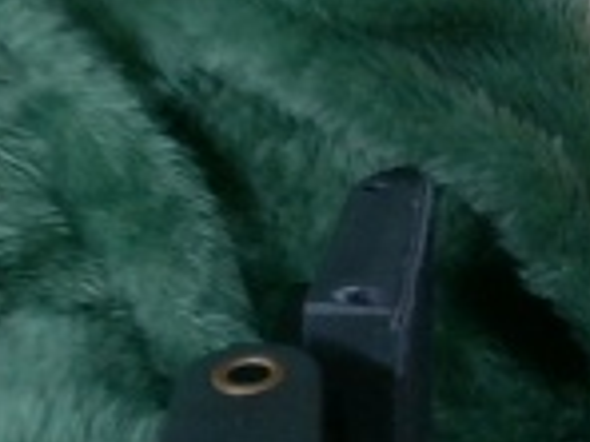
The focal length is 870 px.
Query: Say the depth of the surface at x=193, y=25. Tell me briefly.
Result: Roughly 8.7 cm.
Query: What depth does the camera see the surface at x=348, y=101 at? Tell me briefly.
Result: The camera is 8.2 cm from the surface at x=348, y=101.
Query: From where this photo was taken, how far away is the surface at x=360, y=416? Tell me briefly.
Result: It's about 6.9 cm away.
